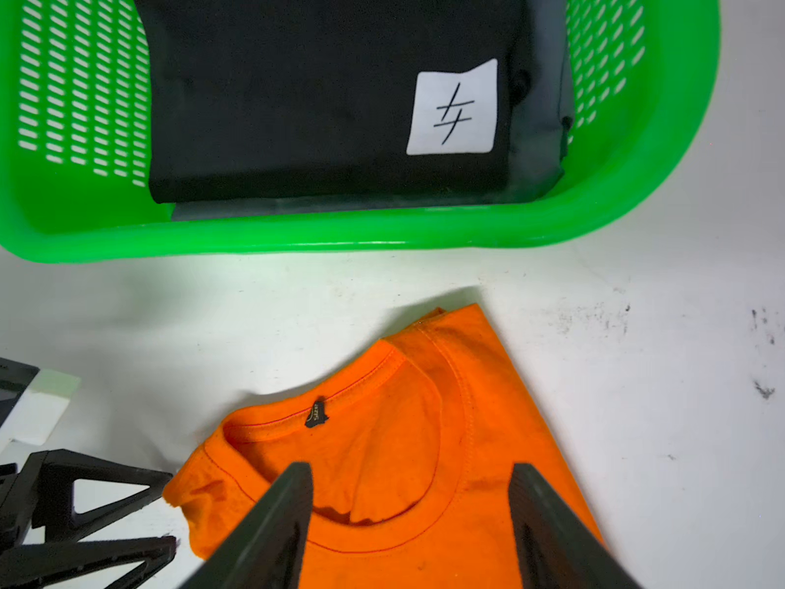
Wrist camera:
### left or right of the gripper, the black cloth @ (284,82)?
Looks like left.

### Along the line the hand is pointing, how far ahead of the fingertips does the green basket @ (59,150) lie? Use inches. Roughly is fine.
Roughly 6 in ahead of the tips.

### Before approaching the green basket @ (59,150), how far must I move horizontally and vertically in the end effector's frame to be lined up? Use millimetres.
To center the green basket @ (59,150) on the tool axis, the gripper moves 224 mm to the left and 70 mm up.

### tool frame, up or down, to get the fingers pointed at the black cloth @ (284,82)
In the gripper's frame, pointing straight at the black cloth @ (284,82) requires the gripper to move up.

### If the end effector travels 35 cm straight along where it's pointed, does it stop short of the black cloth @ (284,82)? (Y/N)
N.

